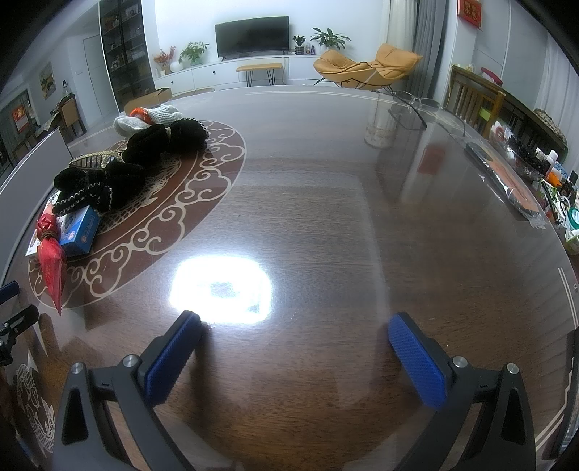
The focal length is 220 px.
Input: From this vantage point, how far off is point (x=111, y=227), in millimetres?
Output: 156 millimetres
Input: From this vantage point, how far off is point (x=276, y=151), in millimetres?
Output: 209 millimetres
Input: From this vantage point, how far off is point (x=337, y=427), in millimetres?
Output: 78 millimetres
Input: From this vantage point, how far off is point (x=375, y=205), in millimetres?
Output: 161 millimetres
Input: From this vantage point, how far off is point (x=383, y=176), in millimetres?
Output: 184 millimetres
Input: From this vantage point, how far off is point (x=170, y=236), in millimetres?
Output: 148 millimetres
